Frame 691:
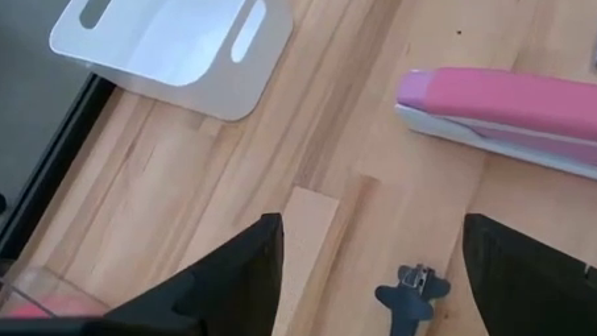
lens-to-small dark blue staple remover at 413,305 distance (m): 0.251
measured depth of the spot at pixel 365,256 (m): 0.313
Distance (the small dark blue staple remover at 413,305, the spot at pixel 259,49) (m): 0.244
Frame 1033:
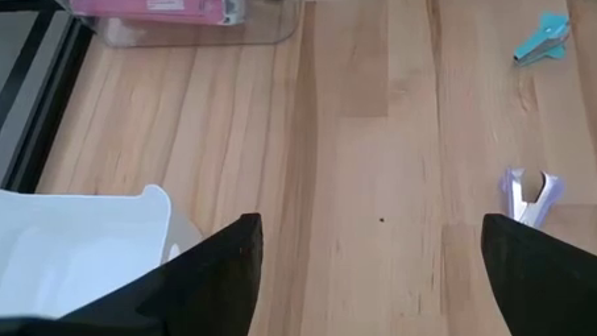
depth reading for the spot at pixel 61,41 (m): 0.493
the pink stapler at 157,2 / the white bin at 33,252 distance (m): 0.261
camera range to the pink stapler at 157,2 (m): 0.436
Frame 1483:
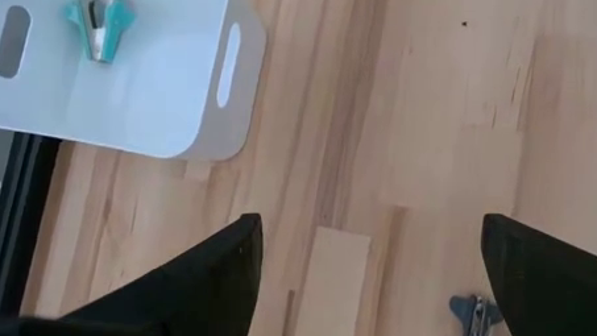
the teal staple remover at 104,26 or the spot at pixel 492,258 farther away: teal staple remover at 104,26
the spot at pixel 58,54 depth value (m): 0.387
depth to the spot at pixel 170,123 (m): 0.370
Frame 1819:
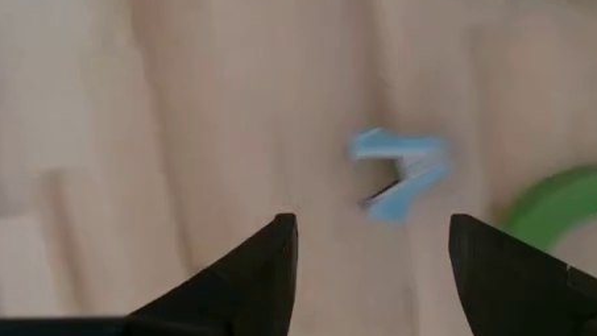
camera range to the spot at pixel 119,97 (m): 0.265
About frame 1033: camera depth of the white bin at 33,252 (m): 0.405
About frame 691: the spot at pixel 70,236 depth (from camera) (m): 0.432
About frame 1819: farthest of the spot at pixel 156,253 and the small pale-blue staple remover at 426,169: spot at pixel 156,253
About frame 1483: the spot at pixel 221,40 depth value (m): 0.275
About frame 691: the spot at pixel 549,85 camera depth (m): 0.234
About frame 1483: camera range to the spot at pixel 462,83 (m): 0.301
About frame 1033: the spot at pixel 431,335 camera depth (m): 0.317
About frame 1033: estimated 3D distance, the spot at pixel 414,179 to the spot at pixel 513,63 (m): 0.158
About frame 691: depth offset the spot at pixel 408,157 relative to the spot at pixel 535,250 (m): 0.247
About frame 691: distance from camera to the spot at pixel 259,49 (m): 0.373
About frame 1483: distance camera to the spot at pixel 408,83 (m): 0.313
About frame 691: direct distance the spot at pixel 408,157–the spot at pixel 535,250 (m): 0.251
